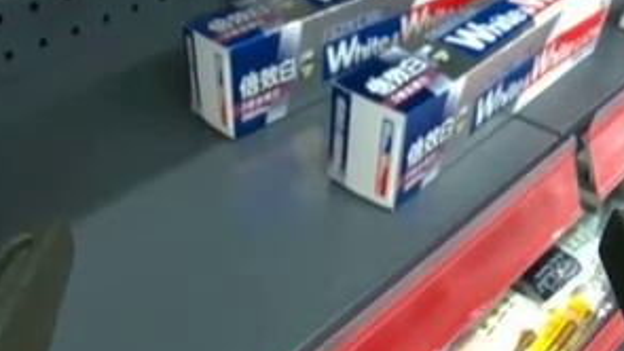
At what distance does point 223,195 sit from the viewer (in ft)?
1.182

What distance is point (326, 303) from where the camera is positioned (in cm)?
30.0

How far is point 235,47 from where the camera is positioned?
369mm

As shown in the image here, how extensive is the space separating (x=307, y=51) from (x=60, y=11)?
0.626ft

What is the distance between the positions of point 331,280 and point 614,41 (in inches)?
11.88

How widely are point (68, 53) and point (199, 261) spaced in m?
0.243

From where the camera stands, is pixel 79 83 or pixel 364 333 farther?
pixel 79 83

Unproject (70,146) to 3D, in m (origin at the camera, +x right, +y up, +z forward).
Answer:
(-0.140, 0.016, 0.401)

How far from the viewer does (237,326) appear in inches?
11.41

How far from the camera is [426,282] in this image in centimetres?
32.0

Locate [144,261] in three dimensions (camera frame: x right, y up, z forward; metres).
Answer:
(-0.079, -0.041, 0.324)

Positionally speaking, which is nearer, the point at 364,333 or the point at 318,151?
the point at 364,333

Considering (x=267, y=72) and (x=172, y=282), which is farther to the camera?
(x=267, y=72)

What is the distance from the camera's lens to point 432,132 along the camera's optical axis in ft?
1.123

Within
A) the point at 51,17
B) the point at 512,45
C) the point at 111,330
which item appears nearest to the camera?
the point at 111,330

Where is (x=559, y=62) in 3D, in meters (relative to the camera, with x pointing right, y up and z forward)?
(0.152, 0.068, 0.445)

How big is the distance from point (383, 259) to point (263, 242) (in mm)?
58

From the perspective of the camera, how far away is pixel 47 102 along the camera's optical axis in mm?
442

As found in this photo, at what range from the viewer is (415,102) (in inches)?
12.71

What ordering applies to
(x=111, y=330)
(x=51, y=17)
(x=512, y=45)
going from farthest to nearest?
1. (x=51, y=17)
2. (x=512, y=45)
3. (x=111, y=330)

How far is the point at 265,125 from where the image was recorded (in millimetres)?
410

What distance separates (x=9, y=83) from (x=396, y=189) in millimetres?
281

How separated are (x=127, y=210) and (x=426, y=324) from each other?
159mm
